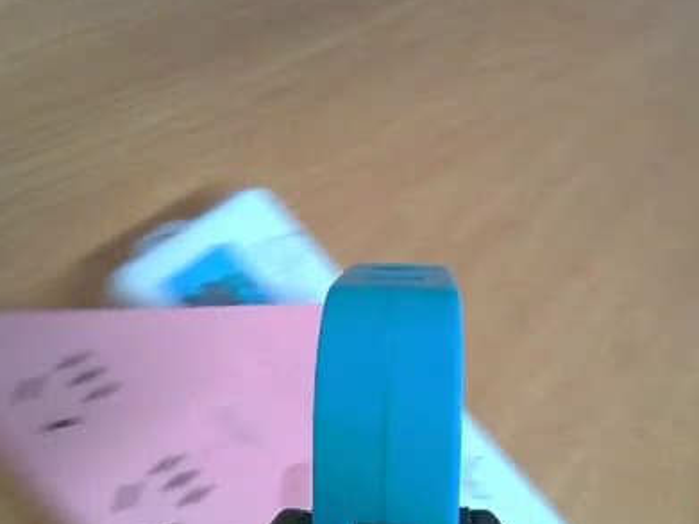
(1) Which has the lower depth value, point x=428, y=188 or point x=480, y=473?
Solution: point x=480, y=473
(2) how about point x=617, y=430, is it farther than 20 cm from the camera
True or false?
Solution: true
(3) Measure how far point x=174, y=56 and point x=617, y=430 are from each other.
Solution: 30.1 cm
